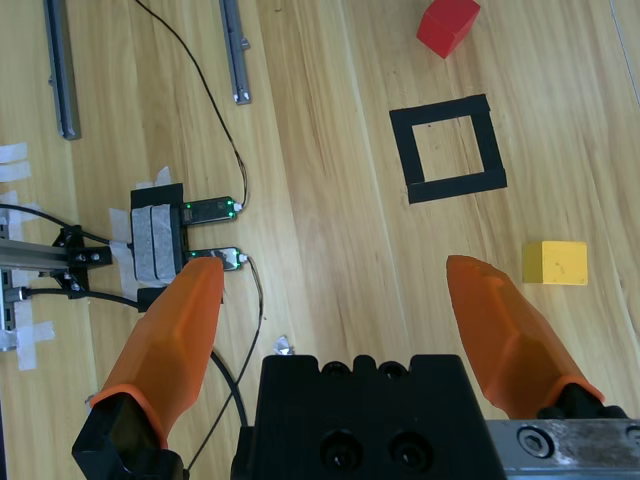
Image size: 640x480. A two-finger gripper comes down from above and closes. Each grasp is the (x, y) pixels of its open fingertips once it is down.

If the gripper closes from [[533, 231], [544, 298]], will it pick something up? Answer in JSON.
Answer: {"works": true}

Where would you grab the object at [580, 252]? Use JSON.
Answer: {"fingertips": [[534, 297], [558, 233]]}

